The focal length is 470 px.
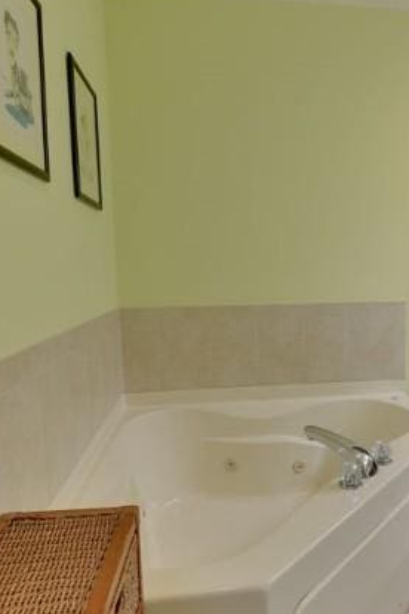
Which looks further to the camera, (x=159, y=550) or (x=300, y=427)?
(x=300, y=427)

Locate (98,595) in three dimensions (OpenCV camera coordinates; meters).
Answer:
(-0.14, 0.40, 0.68)

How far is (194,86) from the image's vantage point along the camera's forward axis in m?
2.24

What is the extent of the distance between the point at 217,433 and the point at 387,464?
2.90ft

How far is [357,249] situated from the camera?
231cm

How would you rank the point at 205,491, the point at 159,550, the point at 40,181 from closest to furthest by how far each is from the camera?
1. the point at 40,181
2. the point at 159,550
3. the point at 205,491

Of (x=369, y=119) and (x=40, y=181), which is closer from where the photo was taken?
(x=40, y=181)

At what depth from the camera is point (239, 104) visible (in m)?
2.24

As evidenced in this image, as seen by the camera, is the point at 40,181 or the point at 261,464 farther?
the point at 261,464

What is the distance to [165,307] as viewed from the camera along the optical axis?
234 centimetres

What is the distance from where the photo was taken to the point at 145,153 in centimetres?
227

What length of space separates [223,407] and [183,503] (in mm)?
460

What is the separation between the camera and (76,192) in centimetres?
167

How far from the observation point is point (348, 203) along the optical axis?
2284 mm

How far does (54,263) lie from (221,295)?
3.35 feet

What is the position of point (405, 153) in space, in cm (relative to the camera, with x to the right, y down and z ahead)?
(101, -77, 226)

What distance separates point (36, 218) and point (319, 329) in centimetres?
148

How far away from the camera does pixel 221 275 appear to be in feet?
7.61

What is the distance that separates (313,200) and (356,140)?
366 millimetres

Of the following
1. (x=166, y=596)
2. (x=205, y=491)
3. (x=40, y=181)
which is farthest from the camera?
(x=205, y=491)

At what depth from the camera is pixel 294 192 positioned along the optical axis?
2279 mm

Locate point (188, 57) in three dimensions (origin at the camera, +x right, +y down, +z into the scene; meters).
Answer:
(-0.06, -1.14, 2.22)

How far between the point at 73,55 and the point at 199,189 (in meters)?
0.77
